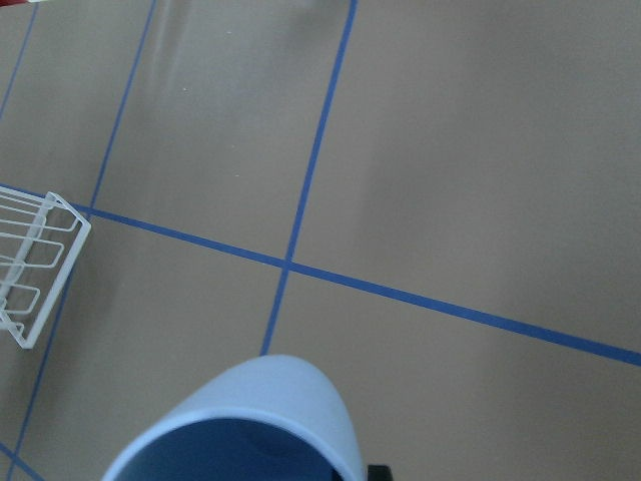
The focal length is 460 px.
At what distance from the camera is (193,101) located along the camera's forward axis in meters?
0.679

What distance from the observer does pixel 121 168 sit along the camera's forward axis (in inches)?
28.82

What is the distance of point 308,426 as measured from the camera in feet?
0.425

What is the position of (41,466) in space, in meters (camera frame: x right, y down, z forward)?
(-0.415, 0.338, 0.683)

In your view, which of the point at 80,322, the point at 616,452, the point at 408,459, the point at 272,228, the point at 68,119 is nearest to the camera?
the point at 616,452

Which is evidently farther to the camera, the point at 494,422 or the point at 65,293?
the point at 65,293

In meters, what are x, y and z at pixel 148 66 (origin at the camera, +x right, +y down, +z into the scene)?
(-0.280, -0.280, 0.750)

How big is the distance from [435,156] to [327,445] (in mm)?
398

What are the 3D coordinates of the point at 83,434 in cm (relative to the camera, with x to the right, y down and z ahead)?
(-33.6, 27.7, 65.2)

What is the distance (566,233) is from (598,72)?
0.152 m

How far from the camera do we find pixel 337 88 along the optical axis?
55.7 centimetres

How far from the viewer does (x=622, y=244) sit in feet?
1.258

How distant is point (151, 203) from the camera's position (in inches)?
26.79

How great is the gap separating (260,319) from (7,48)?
93.4 cm

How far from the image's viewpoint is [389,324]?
1.531ft

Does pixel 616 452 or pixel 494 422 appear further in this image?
pixel 494 422

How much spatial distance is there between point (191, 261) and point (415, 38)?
1.279 feet

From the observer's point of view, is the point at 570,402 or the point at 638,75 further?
the point at 638,75

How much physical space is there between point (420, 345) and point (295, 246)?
7.18 inches

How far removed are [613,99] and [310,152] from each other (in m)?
0.310

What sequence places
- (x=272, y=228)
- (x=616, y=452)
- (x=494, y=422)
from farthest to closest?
(x=272, y=228) → (x=494, y=422) → (x=616, y=452)

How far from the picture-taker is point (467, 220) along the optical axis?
0.450m

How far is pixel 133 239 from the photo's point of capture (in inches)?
26.89
